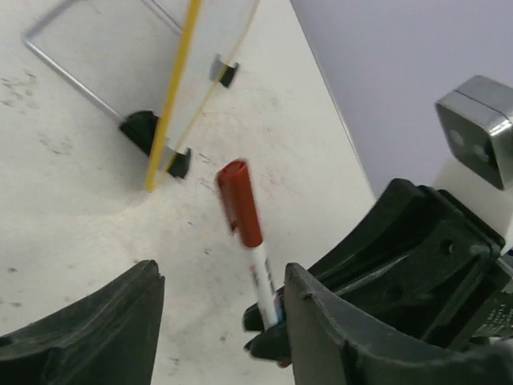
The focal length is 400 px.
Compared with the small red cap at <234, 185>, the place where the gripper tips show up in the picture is lower.
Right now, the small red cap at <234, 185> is 3.5 cm from the gripper tips.
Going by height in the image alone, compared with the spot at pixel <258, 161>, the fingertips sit lower.
